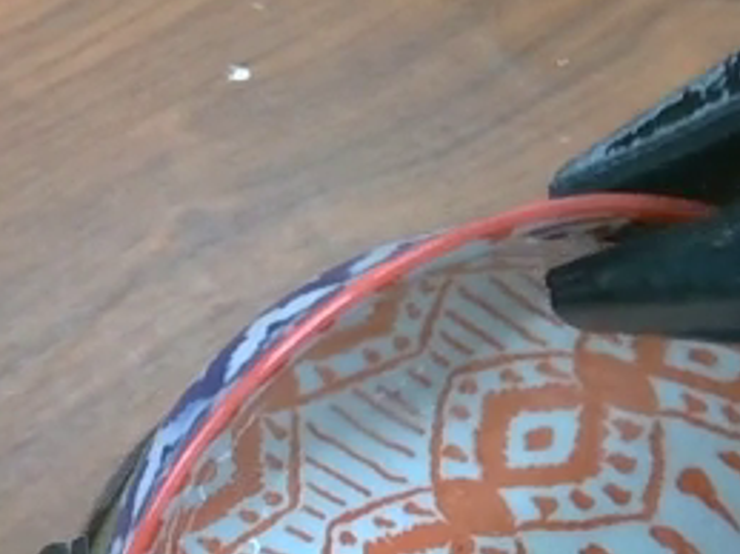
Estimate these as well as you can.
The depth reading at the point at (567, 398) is 6.8 in.
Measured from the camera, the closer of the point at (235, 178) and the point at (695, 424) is the point at (695, 424).
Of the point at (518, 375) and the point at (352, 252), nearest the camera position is the point at (518, 375).
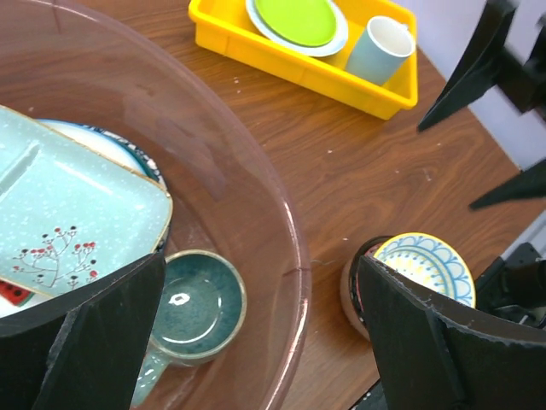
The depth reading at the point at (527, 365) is 2.0 in.
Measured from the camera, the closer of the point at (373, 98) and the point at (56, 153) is the point at (56, 153).
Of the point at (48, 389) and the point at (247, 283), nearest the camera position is the point at (48, 389).
